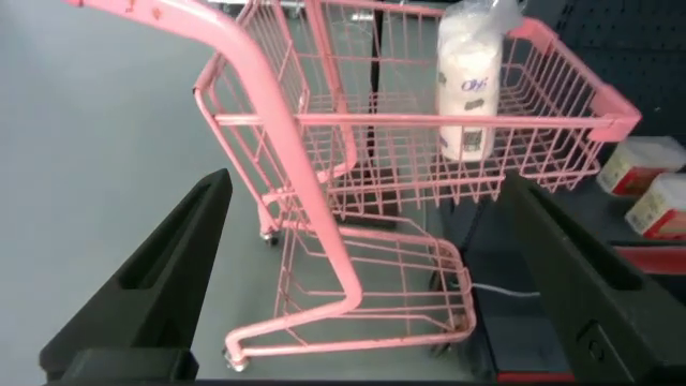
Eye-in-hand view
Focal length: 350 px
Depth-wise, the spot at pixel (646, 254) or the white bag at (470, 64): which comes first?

white bag at (470, 64)

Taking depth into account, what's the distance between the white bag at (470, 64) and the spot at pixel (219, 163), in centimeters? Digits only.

120.1

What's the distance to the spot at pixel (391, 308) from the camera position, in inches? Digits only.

34.6

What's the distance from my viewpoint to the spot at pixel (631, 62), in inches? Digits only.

24.8

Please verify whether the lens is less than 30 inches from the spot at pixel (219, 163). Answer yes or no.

no

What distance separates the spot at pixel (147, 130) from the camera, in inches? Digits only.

60.6

